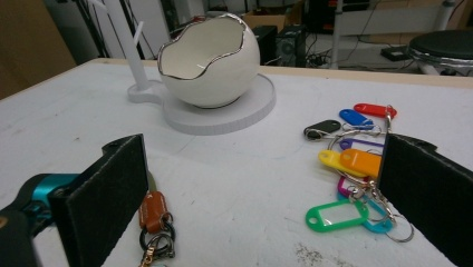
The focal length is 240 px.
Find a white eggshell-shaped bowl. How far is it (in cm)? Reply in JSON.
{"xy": [214, 39], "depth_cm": 34.9}
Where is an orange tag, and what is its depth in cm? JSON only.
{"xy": [153, 213], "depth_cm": 20.4}
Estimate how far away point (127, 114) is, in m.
0.377
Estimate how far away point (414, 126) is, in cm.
26.7
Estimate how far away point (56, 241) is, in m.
0.208
